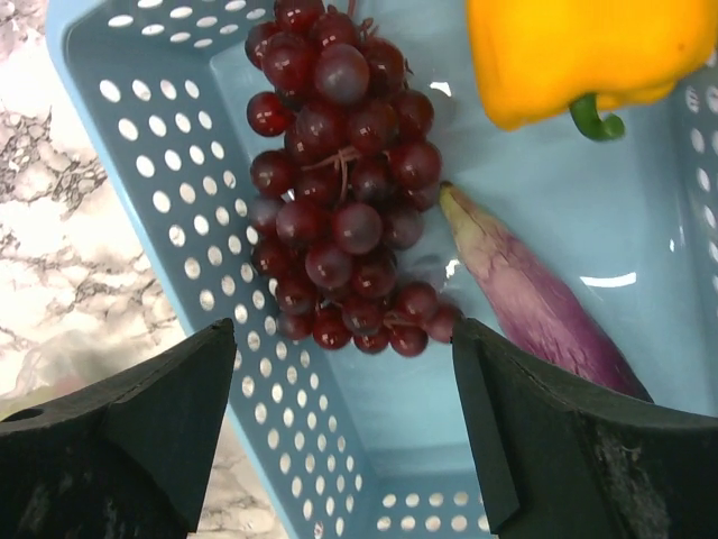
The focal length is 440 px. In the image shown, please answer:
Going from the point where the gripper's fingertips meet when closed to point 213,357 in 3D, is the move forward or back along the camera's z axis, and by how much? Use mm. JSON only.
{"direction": "back", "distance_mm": 21}

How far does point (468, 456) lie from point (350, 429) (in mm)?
73

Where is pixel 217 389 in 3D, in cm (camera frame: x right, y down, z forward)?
(-4.3, 3.4, 13.0)

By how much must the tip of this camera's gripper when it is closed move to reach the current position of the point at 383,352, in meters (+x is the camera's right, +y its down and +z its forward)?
(0.018, 0.027, 0.107)

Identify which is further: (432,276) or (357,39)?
(432,276)

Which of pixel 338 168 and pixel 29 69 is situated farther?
pixel 29 69

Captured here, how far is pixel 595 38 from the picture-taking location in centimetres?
11.7

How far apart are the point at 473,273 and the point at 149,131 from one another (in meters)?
0.150

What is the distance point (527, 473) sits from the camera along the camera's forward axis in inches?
3.33

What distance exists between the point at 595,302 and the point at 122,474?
206mm

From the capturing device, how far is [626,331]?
0.696ft

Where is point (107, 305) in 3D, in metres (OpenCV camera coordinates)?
(-0.182, 0.024, 0.311)

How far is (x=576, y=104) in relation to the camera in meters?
0.133

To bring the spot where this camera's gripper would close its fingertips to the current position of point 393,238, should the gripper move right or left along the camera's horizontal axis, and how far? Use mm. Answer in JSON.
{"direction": "right", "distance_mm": 19}

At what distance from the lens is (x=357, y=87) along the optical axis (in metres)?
0.153

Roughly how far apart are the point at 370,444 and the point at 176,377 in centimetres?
20.4

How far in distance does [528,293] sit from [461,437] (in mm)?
118

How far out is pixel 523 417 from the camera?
0.283 ft

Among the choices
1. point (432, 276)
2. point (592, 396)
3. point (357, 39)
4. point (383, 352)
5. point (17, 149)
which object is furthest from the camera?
point (17, 149)

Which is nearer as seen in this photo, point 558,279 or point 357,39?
point 357,39

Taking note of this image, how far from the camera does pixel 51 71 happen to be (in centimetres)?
25.3

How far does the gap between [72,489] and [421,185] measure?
14.7 cm

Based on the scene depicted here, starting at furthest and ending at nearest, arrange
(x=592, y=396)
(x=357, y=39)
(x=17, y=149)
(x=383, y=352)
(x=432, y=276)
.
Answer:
(x=17, y=149), (x=383, y=352), (x=432, y=276), (x=357, y=39), (x=592, y=396)

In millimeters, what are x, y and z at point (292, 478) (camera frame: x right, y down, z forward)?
(-35, 102, 216)

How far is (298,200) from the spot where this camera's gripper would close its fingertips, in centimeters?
6.2

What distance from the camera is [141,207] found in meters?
0.168

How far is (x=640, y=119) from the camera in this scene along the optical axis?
7.00 inches
